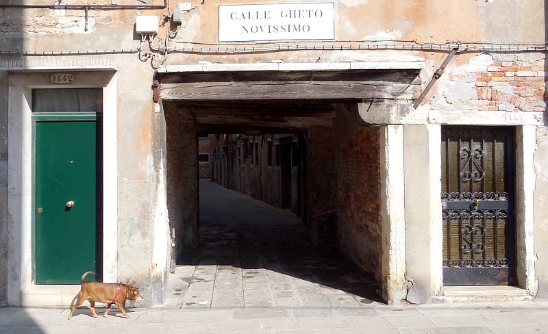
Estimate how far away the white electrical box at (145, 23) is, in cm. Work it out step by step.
Edges: (135, 25), (158, 25)
Real span ≈ 26.5 cm
Apparent span = 158 - 135 = 23 px
Focal length ≈ 470 px
Depth = focal length * real span / apparent span = 470 * 26.5 / 23 = 541.5 cm
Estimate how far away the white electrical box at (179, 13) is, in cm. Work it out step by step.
Edges: (188, 2), (174, 24)
Real span ≈ 29.0 cm
Apparent span = sqrt((188 - 174)^2 + (24 - 2)^2) = 26 px
Depth = focal length * real span / apparent span = 470 * 29.0 / 26 = 524.2 cm
